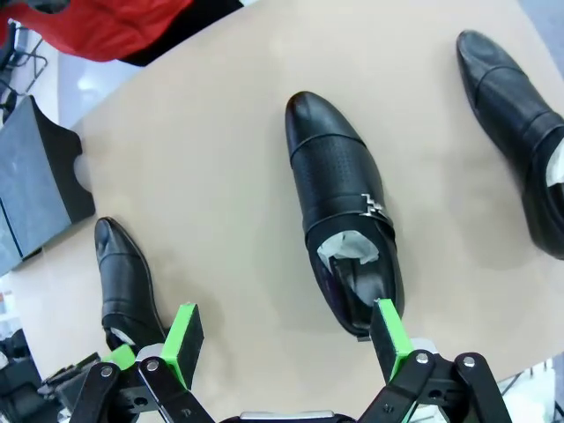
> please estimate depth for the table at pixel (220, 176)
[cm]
40.9
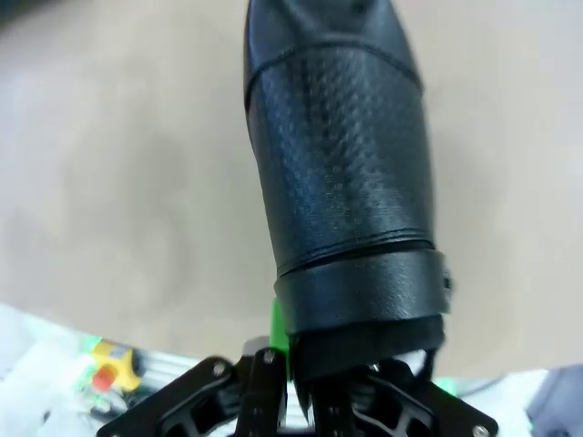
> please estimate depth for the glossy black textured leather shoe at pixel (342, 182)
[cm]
10.1
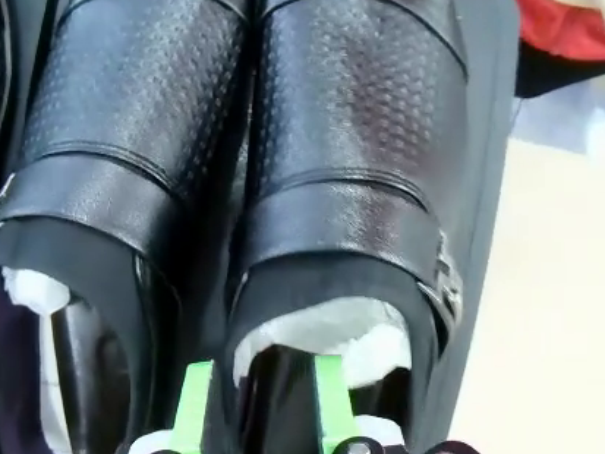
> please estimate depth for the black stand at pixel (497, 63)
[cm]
22.0
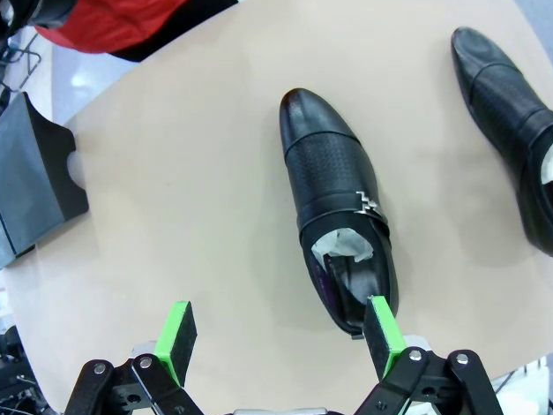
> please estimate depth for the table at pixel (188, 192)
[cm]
42.2
